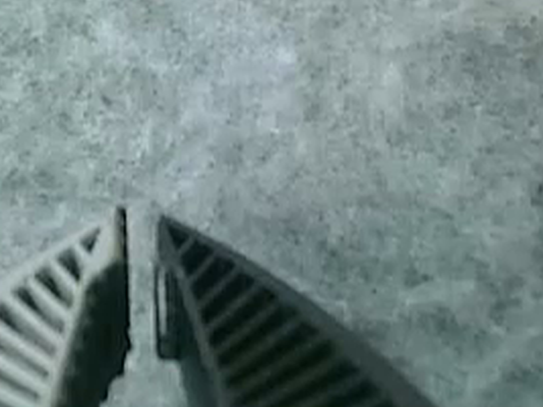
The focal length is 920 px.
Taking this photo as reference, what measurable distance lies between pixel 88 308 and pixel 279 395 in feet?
0.084

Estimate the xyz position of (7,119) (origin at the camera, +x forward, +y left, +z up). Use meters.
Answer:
(0.174, 0.051, 0.016)

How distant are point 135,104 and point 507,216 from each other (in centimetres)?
7.3

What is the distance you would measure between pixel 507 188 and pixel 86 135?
0.261 feet

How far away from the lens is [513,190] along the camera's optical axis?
0.568 feet

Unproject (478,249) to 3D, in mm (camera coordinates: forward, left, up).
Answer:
(170, -37, -8)

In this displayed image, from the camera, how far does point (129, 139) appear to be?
0.173 m

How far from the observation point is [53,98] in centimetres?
17.5

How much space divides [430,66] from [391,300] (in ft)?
0.153

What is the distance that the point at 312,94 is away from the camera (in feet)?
0.582

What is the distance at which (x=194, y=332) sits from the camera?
0.108 metres

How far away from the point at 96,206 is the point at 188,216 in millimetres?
17

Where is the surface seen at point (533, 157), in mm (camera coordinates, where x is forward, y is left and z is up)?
(175, -49, 9)

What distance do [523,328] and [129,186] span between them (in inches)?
2.95

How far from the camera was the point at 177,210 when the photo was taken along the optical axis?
0.170 m

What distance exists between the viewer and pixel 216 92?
0.177m

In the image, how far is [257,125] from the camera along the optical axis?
175 millimetres

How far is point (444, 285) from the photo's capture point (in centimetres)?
16.8
